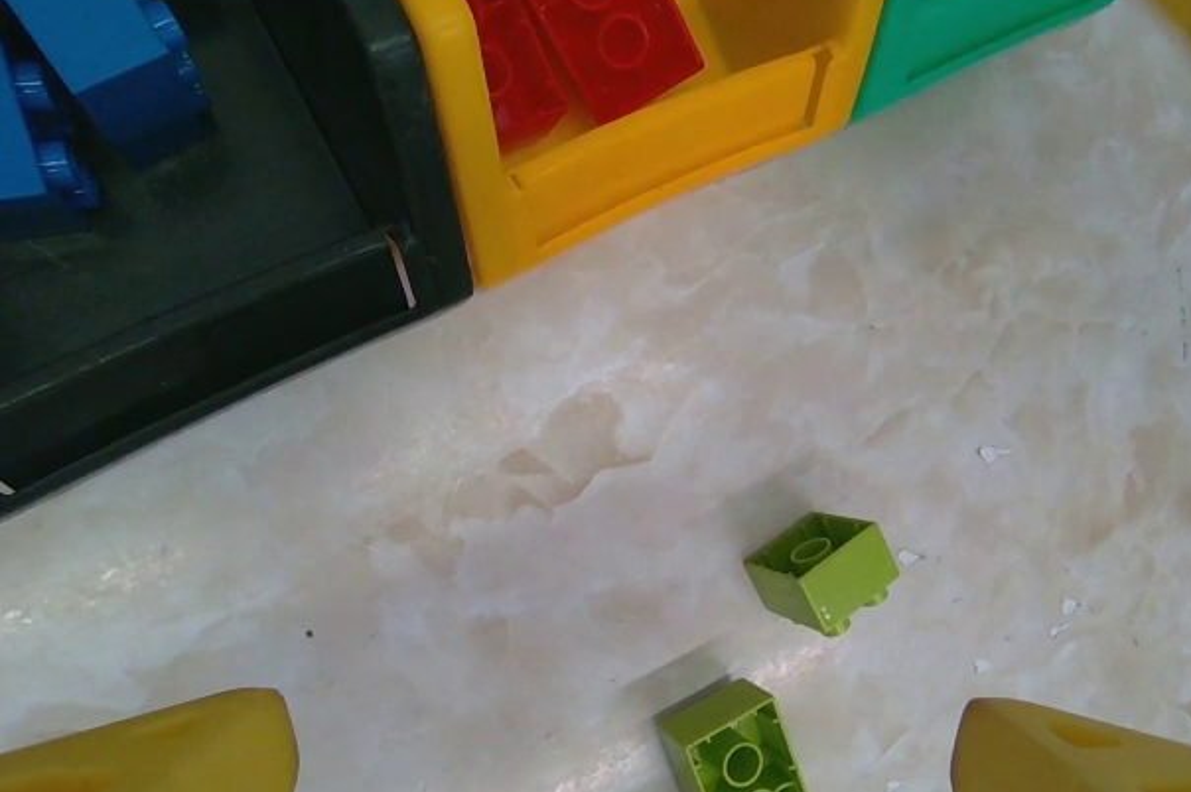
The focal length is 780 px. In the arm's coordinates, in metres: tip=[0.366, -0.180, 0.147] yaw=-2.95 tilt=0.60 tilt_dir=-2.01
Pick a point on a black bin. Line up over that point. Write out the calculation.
Black bin: at (180, 268)
Spot straight below the gripper: (443, 582)
Offset right in the image ≈ -0.067 m
Offset up in the image ≈ 0.080 m
Image right, in the arm's axes = (cos(yaw), sin(yaw)) = (cos(-2.95), sin(-2.95)) = (-0.982, -0.190)
Image up, in the arm's axes = (-sin(yaw), cos(yaw)) = (0.190, -0.982)
Move = offset right × image right + offset up × image up = -0.067 × (-0.982, -0.190) + 0.080 × (0.190, -0.982) = (0.081, -0.066) m
Goal = tip + move = (0.366, -0.180) + (0.081, -0.066) = (0.447, -0.246) m
Distance to move = √(0.081² + (-0.066)²) = 0.104 m
Lined up to begin with (within 0.02 m)? 0.104 ≥ 0.02, so no
